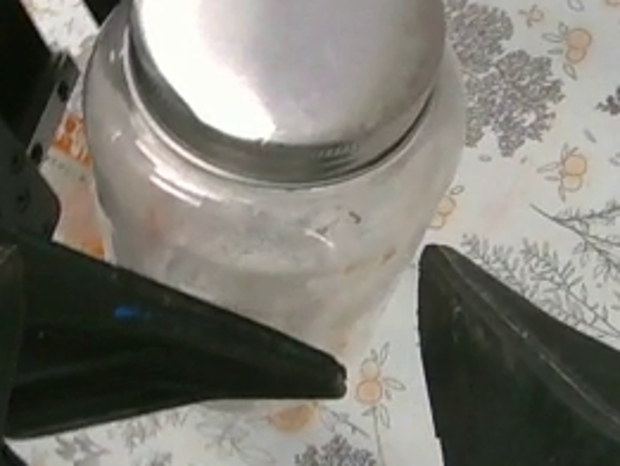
Query: What's the z-distance of the spot at (516, 24) from the camera (cm)?
Result: 44.4 centimetres
Query: Give an estimate of the distance between the spot at (362, 276) and the spot at (606, 79). In cm, please.
Result: 28.0 centimetres
Query: What distance separates the spot at (162, 8) from the camera (cm)?
Result: 14.9 centimetres
Query: nearer the camera? the spot at (307, 210) or the spot at (538, 91)
Result: the spot at (307, 210)
